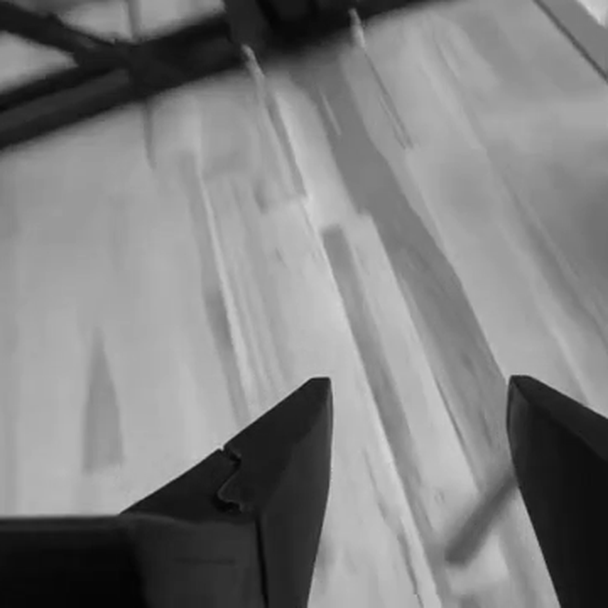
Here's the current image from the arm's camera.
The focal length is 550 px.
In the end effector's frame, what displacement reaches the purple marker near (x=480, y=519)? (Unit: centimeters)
Right by 5.4 centimetres; down by 18.4 centimetres; forward by 17.1 centimetres.

